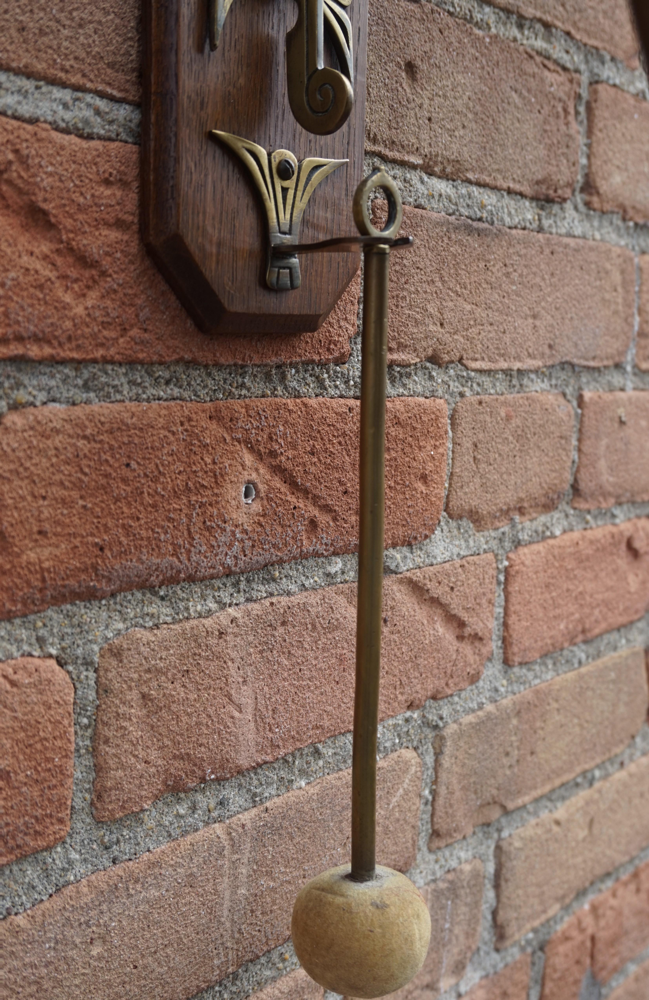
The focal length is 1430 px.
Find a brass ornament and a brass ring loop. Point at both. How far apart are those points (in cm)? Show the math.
Brass ornament: at (280, 199), depth ~ 49.9 cm
Brass ring loop: at (363, 206), depth ~ 45.8 cm
Difference across the image ~ 3.0 cm
Depth difference = 49.9 - 45.8 = 4.1 cm
Distance = sqrt(difference across the image**2 + depth difference**2) = sqrt(3.0**2 + 4.1**2) = 5.1 cm
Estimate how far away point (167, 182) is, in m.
0.47
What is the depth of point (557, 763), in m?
0.73
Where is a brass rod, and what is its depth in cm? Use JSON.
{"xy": [371, 555], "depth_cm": 47.6}
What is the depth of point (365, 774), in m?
0.48
